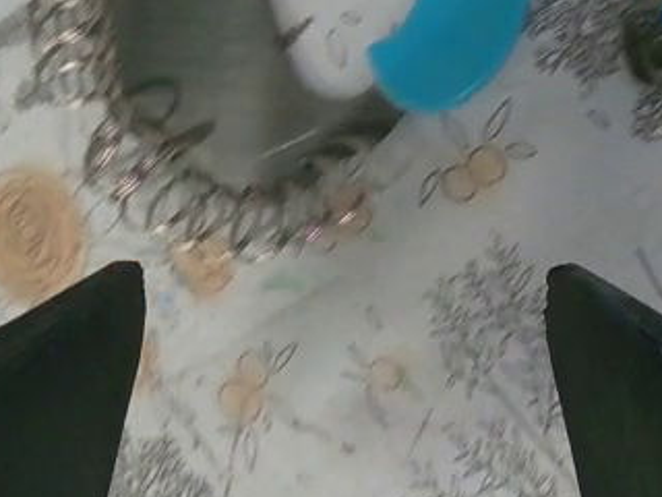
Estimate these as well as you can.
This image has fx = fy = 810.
Q: The point at [133, 119] or the point at [586, 421]: which one is nearer the camera?
A: the point at [586, 421]
Q: I want to know how far the point at [46, 276] is from the camera. Answer in cm.
A: around 23.7 cm
Q: From the camera, how far is the point at [187, 164] in cm?
A: around 21.9 cm
